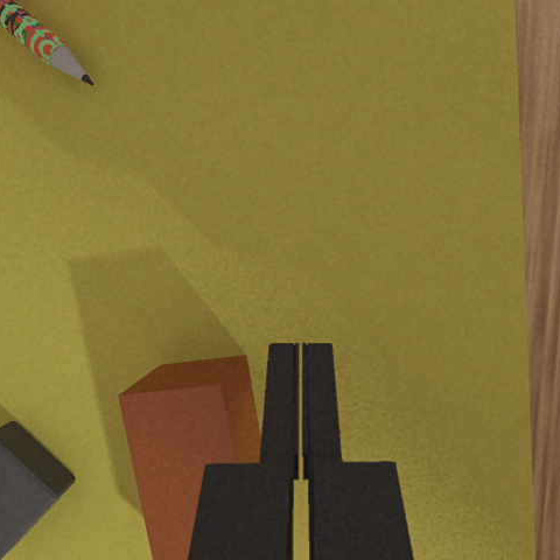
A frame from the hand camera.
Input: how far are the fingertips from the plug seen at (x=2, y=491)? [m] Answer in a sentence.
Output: The plug seen at (x=2, y=491) lies roughly 0.133 m from the fingertips.
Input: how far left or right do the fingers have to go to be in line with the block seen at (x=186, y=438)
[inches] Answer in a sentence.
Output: The arm's lateral step to align the jaws with the block seen at (x=186, y=438) is 1.4 in to the left.
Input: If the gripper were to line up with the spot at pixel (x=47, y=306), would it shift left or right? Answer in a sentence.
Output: The lateral correction needed for the spot at pixel (x=47, y=306) is to the left.
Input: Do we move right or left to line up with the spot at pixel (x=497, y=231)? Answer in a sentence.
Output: For alignment with the spot at pixel (x=497, y=231), the direction of travel is right.
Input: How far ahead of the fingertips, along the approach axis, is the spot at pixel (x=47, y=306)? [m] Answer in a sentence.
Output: Counting only the direction the gripper points, the spot at pixel (x=47, y=306) is ahead of the jaw tips by 0.041 m.
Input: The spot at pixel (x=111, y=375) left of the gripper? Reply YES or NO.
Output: YES
